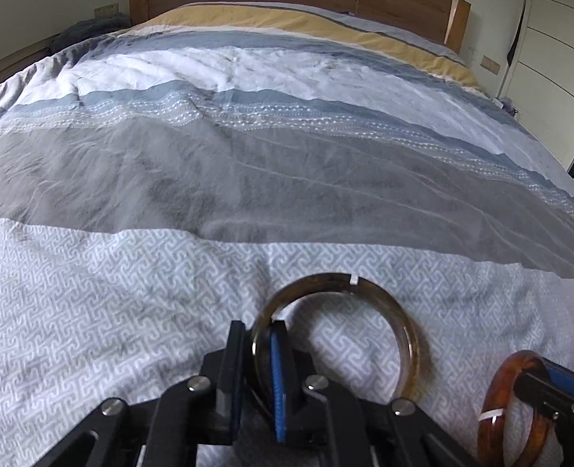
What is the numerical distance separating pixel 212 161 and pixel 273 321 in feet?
0.423

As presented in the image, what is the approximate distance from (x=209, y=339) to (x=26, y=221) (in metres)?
0.157

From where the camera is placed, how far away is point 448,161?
0.276 metres

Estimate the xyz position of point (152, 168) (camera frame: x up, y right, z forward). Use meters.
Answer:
(0.048, -0.095, 0.183)

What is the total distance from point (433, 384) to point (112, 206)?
20.3cm

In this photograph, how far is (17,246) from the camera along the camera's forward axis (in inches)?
4.56

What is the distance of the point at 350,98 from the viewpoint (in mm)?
363

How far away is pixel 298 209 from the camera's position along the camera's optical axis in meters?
0.169

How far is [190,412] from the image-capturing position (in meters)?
0.061

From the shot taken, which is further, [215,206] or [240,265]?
[215,206]

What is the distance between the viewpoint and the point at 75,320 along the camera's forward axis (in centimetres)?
9.7

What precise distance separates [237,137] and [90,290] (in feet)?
0.546

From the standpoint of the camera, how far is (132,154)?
0.193 metres

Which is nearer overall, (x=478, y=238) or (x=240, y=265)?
(x=240, y=265)

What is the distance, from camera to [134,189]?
0.538ft

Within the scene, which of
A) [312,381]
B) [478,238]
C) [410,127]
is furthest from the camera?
[410,127]

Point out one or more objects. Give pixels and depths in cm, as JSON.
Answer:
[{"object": "patterned duvet", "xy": [78, 295], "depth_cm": 10.6}]

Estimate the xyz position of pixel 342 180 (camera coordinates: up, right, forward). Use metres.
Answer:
(0.038, 0.041, 0.199)
